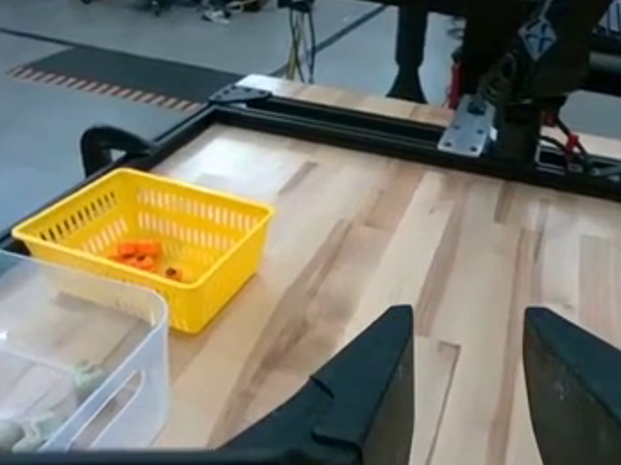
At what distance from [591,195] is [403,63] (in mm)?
2284

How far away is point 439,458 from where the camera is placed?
0.344 meters

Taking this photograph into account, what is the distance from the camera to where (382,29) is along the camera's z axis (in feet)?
12.704

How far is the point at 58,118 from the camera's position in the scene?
287.8 cm

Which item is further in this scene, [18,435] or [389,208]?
[389,208]

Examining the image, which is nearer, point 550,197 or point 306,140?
point 550,197

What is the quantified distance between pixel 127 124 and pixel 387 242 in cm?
250.8

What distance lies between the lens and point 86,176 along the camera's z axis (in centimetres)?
66.5

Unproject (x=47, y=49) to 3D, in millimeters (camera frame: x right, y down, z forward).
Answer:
(-1483, -1059, 3652)

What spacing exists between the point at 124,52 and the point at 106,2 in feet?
3.572

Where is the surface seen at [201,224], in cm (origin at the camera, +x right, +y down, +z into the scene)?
(-8.8, -0.7, 51.1)

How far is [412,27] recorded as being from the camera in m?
2.652

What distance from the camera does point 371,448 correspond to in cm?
6.0

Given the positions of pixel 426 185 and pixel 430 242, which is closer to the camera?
pixel 430 242

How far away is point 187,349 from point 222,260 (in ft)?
0.223

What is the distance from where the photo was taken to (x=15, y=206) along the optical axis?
7.353 feet

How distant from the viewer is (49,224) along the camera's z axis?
47.4 centimetres

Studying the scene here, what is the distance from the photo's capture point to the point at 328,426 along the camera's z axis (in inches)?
2.49

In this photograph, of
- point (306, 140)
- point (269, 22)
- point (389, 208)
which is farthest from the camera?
point (269, 22)

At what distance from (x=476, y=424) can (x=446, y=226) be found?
0.774 feet

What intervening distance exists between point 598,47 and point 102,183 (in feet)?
2.422

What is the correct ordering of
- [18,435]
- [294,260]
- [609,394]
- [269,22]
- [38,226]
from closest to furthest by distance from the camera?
[609,394] < [18,435] < [38,226] < [294,260] < [269,22]

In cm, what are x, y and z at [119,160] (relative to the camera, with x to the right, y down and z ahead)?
(-18.9, -7.4, 63.1)
